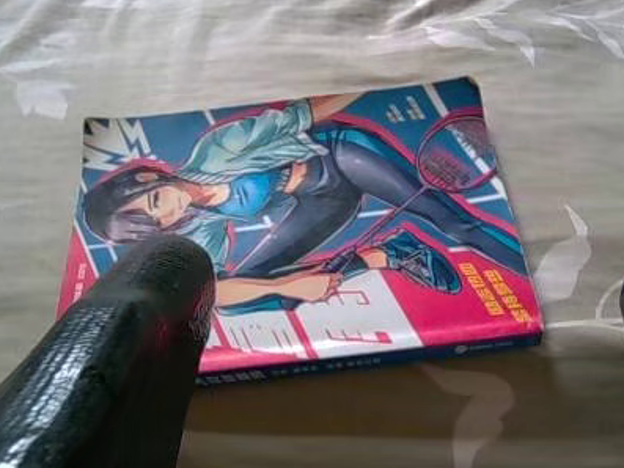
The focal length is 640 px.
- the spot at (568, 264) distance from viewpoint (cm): 27.8
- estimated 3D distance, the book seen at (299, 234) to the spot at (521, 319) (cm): 10.6
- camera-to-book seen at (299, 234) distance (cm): 29.3
